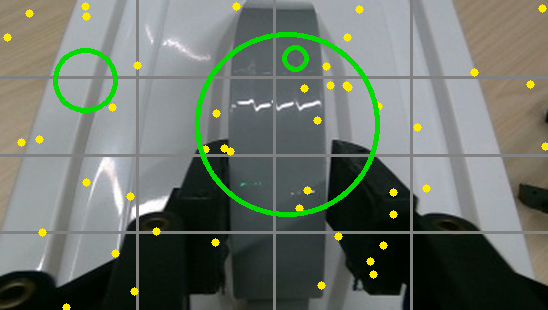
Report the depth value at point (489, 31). 360 millimetres
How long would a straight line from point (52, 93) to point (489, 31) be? 396 millimetres
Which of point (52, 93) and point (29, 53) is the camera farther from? Point (29, 53)
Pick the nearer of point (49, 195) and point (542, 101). Point (49, 195)
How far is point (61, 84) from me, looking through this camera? 109 millimetres
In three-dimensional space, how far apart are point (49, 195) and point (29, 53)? 237 millimetres
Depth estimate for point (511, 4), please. 374 millimetres
